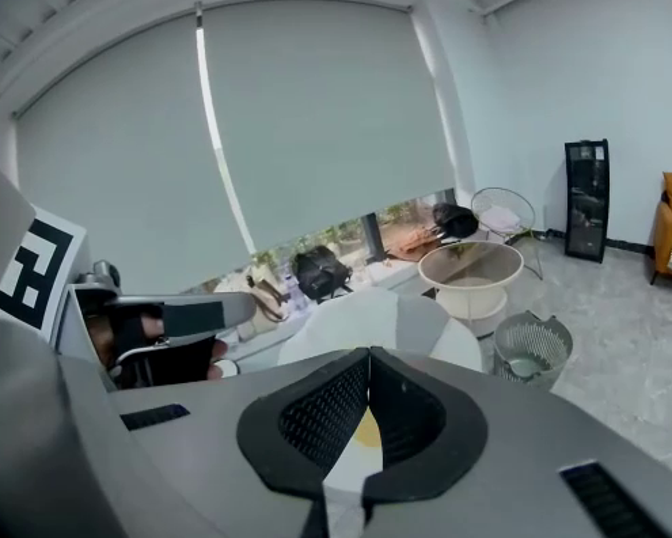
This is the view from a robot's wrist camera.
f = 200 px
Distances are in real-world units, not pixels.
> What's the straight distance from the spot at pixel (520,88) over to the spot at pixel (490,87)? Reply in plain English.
From the spot at pixel (520,88) to the spot at pixel (490,87) it is 0.428 m.
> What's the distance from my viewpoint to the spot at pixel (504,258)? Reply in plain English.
The distance between the lens and the spot at pixel (504,258) is 1.017 m.
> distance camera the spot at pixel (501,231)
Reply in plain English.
Seen from the camera, the spot at pixel (501,231) lies at a depth of 1.181 m.
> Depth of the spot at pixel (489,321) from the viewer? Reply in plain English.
The spot at pixel (489,321) is at a depth of 0.929 m.
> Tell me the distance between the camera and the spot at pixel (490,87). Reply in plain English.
The distance from the camera to the spot at pixel (490,87) is 1.166 m.
